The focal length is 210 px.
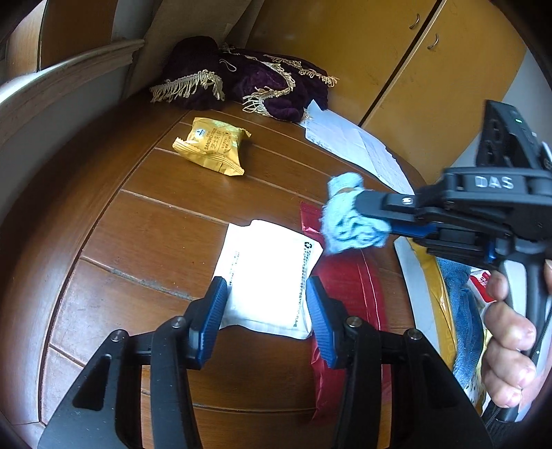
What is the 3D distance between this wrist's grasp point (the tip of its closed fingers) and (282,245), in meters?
0.026

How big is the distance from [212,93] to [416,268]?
334 millimetres

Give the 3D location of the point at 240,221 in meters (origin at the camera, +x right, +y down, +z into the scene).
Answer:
(-0.020, -0.004, 0.167)

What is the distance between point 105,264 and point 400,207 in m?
0.190

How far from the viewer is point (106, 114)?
0.608 ft

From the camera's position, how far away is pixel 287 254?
13.2 cm

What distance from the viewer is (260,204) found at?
0.186 meters

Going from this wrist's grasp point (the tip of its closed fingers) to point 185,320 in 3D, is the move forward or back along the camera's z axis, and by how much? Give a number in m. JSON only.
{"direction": "back", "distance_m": 0.055}

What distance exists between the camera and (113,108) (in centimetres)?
19.8

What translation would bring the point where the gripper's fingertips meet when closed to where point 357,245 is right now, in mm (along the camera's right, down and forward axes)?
(64, -21, 7)

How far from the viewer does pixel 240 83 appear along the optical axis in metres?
0.286

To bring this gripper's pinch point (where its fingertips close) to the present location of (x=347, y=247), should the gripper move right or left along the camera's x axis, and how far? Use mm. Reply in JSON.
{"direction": "right", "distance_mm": 57}

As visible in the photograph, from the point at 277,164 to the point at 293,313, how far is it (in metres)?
0.170

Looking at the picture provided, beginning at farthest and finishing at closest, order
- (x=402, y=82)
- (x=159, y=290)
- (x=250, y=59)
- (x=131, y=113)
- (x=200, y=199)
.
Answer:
(x=402, y=82)
(x=250, y=59)
(x=131, y=113)
(x=200, y=199)
(x=159, y=290)

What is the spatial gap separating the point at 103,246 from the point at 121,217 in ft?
0.085

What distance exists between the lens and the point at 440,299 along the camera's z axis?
14.3 cm

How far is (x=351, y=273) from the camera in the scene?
0.151m

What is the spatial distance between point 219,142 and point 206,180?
36mm

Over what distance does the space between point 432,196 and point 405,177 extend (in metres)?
0.454

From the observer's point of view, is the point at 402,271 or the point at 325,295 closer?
the point at 325,295

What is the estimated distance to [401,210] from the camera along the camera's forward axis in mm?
116

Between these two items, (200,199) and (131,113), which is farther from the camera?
(131,113)

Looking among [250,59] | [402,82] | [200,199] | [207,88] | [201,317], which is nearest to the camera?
[201,317]

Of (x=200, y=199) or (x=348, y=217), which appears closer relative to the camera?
(x=348, y=217)

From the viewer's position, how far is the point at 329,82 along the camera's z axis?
1.323 ft

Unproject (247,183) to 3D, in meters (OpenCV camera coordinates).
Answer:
(-0.017, -0.040, 0.196)

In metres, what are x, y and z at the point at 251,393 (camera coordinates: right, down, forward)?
(-0.008, 0.096, 0.095)
